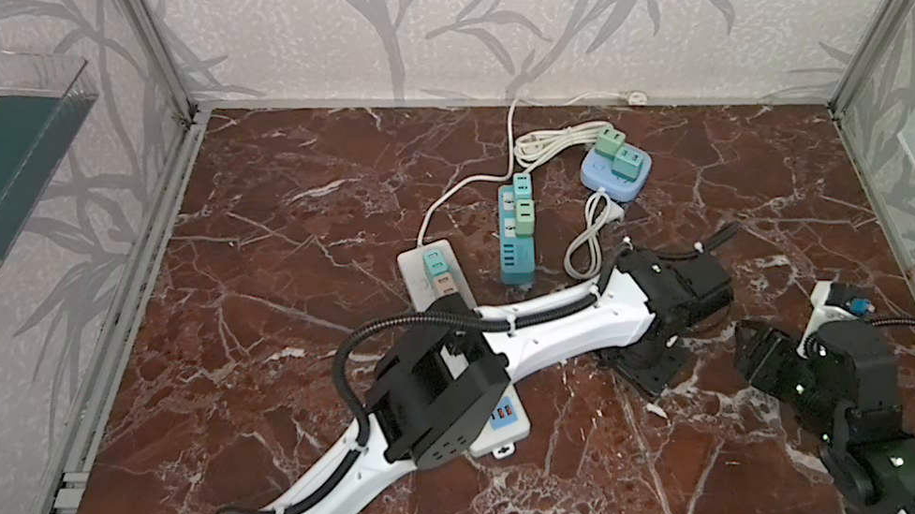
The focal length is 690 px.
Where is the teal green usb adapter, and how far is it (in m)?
(627, 161), 1.075 m
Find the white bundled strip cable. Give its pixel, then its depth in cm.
(531, 146), 115.4 cm
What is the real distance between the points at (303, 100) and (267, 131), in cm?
10.2
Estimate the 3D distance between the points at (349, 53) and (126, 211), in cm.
44.4
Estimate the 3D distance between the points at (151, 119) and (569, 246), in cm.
75.7
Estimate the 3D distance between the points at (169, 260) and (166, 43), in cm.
37.5
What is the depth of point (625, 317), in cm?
64.1
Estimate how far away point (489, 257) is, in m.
1.03
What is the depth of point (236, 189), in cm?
114.0
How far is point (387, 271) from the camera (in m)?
1.03
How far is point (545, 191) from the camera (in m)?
1.13
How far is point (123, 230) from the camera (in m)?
1.11
